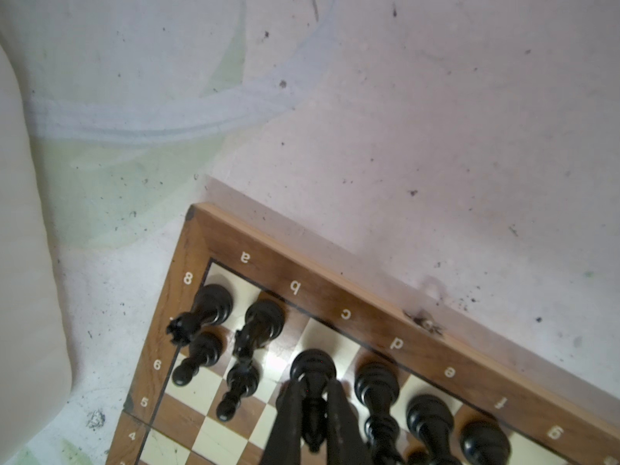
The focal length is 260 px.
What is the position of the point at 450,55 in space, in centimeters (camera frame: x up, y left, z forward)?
(6.5, -5.6, 10.5)

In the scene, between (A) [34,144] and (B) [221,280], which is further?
(A) [34,144]

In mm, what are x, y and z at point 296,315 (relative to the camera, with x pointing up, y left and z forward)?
(-36, 6, 118)

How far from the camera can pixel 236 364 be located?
0.415 feet

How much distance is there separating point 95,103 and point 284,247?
115 mm

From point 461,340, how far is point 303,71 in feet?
0.445

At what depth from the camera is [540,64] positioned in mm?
101

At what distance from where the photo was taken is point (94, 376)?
16.4 cm

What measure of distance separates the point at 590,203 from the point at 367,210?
8.9 centimetres

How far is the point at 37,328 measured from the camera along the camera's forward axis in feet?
0.455

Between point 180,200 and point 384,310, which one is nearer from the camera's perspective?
point 384,310

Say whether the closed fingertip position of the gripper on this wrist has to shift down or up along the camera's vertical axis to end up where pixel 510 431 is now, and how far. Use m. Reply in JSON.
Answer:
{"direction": "down", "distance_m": 0.028}

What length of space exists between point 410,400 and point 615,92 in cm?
14.0

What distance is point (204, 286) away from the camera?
119 millimetres

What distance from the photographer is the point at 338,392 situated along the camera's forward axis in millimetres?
80

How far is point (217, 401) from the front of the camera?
132 mm

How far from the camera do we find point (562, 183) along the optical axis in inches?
4.15

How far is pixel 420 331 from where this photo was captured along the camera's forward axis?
0.110 metres

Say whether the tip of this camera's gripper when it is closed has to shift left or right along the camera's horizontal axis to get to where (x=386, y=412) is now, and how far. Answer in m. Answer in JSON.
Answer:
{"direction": "right", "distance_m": 0.029}

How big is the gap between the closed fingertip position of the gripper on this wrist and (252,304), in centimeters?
4.3

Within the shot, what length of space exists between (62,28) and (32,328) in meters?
0.140

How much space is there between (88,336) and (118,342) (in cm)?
2.1

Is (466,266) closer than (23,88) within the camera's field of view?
Yes

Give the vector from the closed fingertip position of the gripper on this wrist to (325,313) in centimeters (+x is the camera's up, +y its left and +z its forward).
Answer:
(2.1, -0.7, 2.4)

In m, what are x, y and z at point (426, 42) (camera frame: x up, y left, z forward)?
(0.070, -0.046, 0.106)
